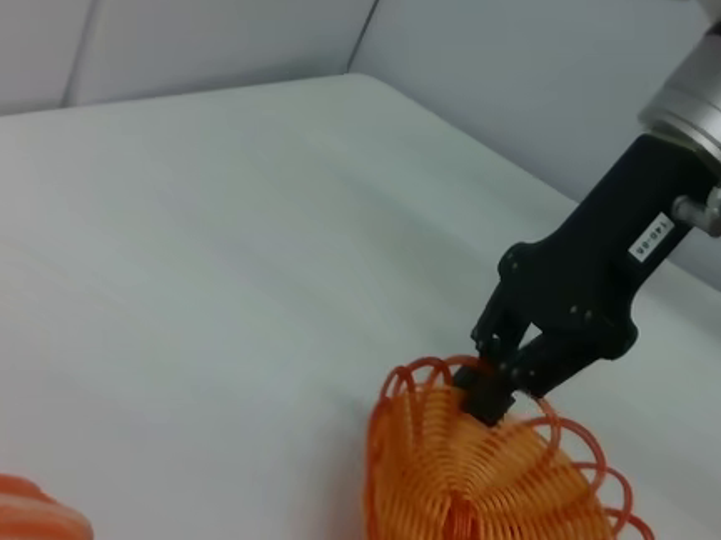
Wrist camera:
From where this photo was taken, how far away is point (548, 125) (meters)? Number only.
0.871
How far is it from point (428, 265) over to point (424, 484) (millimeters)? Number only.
240
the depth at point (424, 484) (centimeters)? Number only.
40.8
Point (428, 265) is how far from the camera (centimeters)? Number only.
63.0
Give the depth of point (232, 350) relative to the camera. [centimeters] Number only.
46.2
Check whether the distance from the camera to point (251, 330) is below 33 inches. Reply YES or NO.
YES
